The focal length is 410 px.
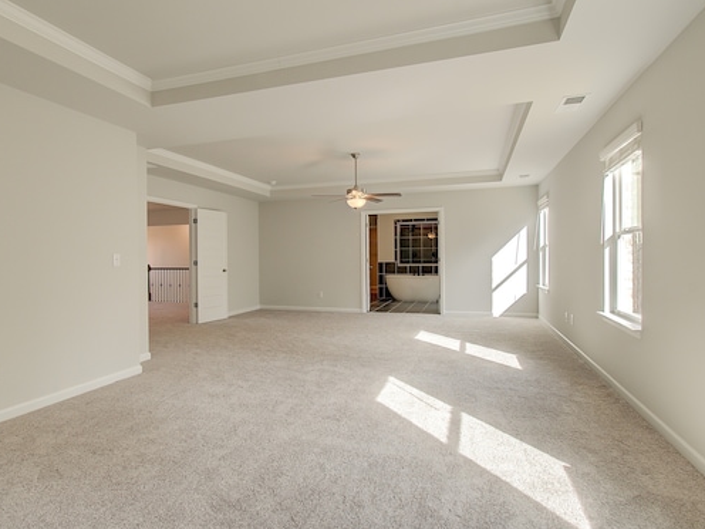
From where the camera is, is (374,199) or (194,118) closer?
(194,118)

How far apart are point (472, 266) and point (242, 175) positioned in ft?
15.1

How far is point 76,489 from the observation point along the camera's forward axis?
1.96m

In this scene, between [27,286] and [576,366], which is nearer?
[27,286]

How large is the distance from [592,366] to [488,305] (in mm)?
3689

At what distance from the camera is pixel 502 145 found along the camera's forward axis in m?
5.60

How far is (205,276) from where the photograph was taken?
23.4 feet

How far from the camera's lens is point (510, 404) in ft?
10.7

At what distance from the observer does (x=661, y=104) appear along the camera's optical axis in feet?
9.02

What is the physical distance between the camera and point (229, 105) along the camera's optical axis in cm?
337

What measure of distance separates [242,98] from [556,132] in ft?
10.7

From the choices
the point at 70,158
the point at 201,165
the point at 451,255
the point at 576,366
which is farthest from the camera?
the point at 451,255

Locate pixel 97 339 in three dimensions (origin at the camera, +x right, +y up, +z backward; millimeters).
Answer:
(-2356, -686, -3612)

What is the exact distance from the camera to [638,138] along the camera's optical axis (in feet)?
10.2

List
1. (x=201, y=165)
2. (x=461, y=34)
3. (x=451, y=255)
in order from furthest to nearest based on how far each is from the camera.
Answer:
1. (x=451, y=255)
2. (x=201, y=165)
3. (x=461, y=34)

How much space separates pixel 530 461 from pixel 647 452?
73cm

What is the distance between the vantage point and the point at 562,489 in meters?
2.10

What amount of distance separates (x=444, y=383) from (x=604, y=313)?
1620 millimetres

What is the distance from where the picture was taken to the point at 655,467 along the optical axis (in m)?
2.35

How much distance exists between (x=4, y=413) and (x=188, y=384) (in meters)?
1.34

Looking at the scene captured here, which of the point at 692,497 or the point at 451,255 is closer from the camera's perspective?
the point at 692,497

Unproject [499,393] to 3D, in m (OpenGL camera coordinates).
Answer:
(1.22, -1.07, -3.54)

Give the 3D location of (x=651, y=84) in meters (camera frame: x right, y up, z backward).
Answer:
(1.99, 1.21, -2.90)
